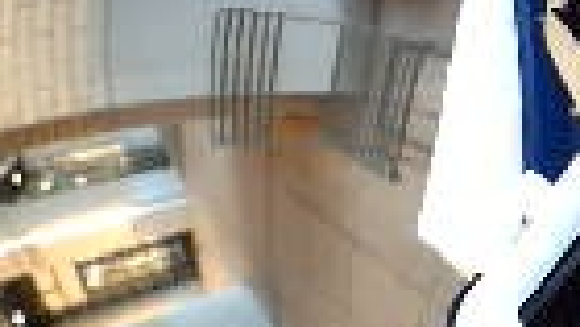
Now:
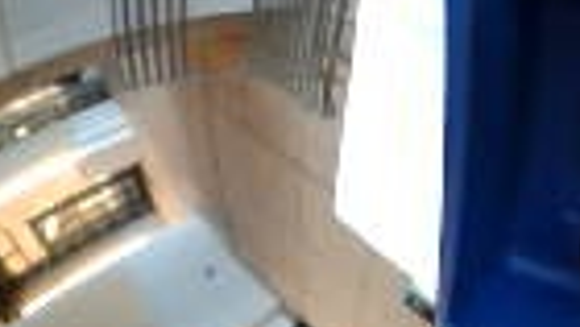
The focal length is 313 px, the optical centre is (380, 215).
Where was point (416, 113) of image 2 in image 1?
[491, 144]
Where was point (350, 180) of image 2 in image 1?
[434, 205]
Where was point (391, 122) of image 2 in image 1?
[472, 152]
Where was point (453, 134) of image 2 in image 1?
[528, 127]
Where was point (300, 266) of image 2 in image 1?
out of view
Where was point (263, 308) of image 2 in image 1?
out of view
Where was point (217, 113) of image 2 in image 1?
[276, 188]
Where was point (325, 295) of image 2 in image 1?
out of view
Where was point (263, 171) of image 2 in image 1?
[316, 244]
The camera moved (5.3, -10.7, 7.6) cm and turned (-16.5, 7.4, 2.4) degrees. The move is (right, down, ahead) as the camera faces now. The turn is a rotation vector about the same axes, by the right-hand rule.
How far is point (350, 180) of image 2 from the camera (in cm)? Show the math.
In image 1: (434, 205)
Lens distortion: small
With the camera's turn undone = (434, 205) rotated by (16.5, -7.4, -2.4) degrees = (392, 110)
Disparity in y = 110 - 180 = -70 px
Pixels from centre = 110 - 215 = -105 px
Depth = (focal length * move down - pixels from centre * move ahead) / disparity = (313 * (-10.7) - (-105) * 7.6) / (-70) = (-3349.1 - (-798)) / (-70) = -2551.1 / (-70) = 36.4 cm
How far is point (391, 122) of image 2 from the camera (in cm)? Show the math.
In image 1: (472, 152)
Lens distortion: small
With the camera's turn undone = (472, 152) rotated by (16.5, -7.4, -2.4) degrees = (432, 50)
Disparity in y = 50 - 122 = -72 px
Pixels from centre = 50 - 215 = -165 px
Depth = (focal length * move down - pixels from centre * move ahead) / disparity = (313 * (-10.7) - (-165) * 7.6) / (-72) = (-3349.1 - (-1254)) / (-72) = -2095.1 / (-72) = 29.1 cm
